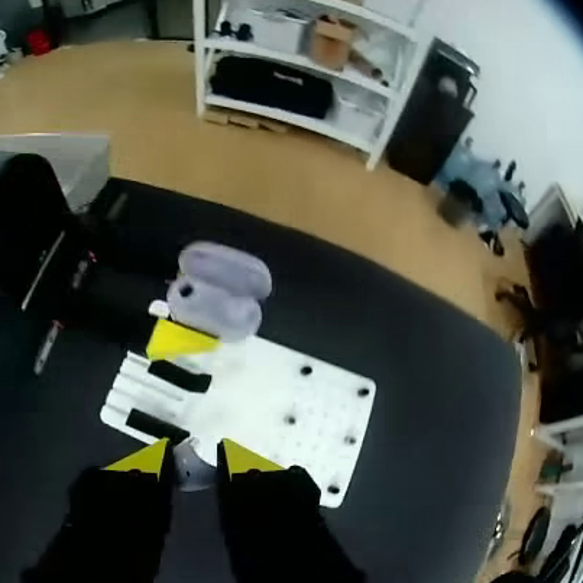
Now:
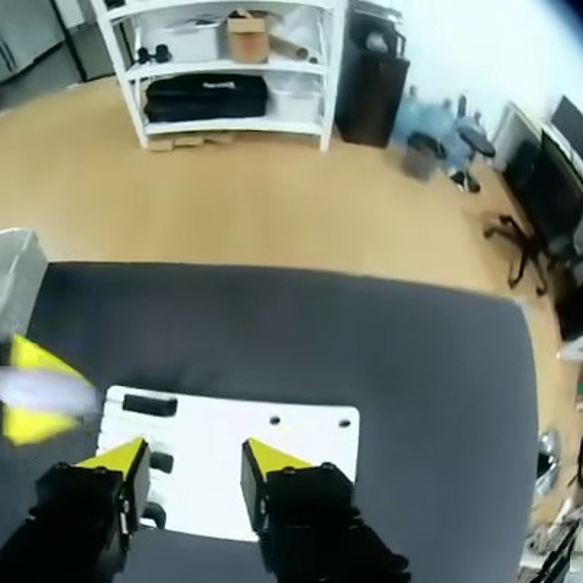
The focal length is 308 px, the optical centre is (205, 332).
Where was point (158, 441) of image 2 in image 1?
[194, 363]
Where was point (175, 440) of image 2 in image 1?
[214, 363]
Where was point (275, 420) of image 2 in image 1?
[307, 370]
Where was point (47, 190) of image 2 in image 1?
[93, 129]
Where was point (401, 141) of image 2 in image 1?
[444, 183]
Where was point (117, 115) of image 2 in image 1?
[181, 78]
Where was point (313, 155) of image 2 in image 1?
[358, 170]
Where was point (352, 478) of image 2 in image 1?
[361, 444]
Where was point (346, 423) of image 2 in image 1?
[365, 391]
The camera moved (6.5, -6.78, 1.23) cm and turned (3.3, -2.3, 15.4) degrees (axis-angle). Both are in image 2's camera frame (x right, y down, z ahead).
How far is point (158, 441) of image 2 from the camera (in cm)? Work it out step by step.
Match in image 1: (194, 363)
Lens distortion: too large to triangulate
Estimated depth ≈ 33.0 cm
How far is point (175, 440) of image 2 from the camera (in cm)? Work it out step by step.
Match in image 1: (214, 363)
Lens distortion: small
Corrected for the turn = (214, 363) rotated by (-3.3, 2.3, -15.4) degrees = (237, 376)
Shift in y = 376 − 440 = -64 px
Pixels from centre = 376 − 332 = 44 px
Depth = (focal length × move down − pixels from centre × move ahead) / shift = (308 × (-6.78) − 44 × 1.23) / (-64) = (-2088.24 − 54.12) / (-64) = -2142.36 / (-64) = 33.5 cm
